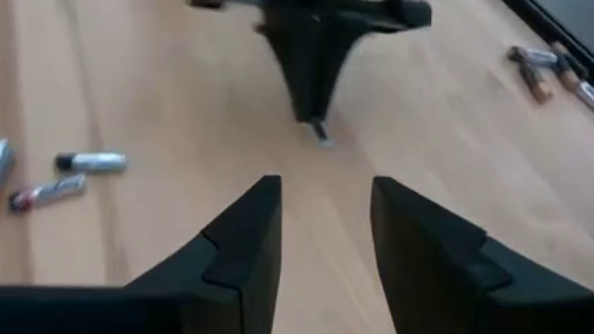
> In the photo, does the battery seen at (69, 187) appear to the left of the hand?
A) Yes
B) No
A
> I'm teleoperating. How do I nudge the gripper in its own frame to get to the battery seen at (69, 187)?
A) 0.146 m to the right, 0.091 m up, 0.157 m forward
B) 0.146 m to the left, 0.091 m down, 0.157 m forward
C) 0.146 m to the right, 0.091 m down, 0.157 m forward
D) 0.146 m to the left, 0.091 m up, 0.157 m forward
B
